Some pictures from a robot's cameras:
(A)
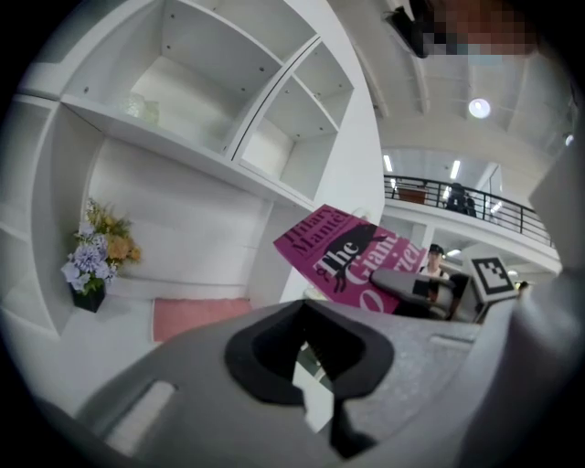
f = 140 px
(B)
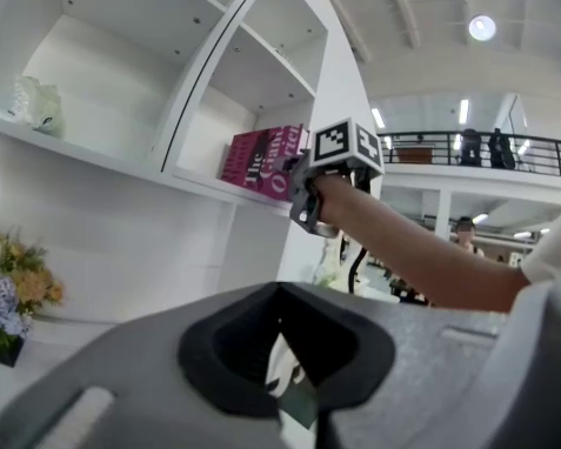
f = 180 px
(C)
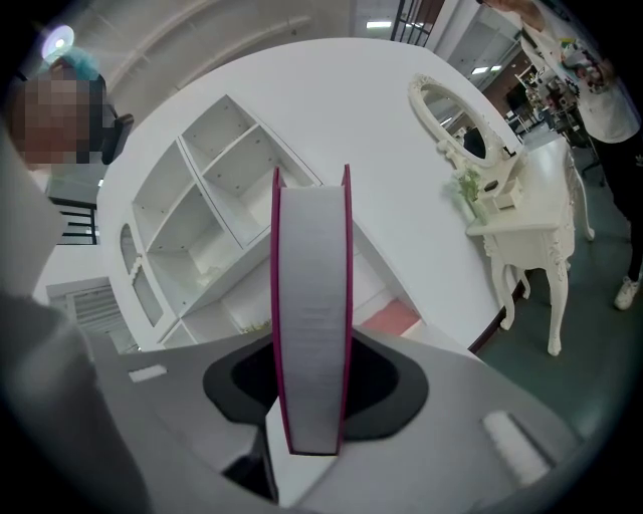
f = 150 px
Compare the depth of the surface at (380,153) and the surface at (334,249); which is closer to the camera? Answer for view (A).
the surface at (334,249)
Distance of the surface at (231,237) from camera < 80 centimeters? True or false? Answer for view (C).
true
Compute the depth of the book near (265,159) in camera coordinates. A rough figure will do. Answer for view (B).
39 centimeters
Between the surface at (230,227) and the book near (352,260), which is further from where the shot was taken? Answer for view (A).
the surface at (230,227)
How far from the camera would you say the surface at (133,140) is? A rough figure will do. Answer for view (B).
32 centimeters
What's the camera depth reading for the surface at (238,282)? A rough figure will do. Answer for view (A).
61 centimeters
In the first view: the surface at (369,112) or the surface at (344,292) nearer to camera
the surface at (344,292)
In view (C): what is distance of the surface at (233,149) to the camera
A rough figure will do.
41 centimeters
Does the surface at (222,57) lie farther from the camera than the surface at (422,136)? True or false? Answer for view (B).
false
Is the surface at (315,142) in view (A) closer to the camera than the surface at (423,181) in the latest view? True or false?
true
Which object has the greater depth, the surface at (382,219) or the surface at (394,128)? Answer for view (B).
the surface at (394,128)
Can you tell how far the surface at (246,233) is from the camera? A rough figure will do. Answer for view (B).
53 centimeters
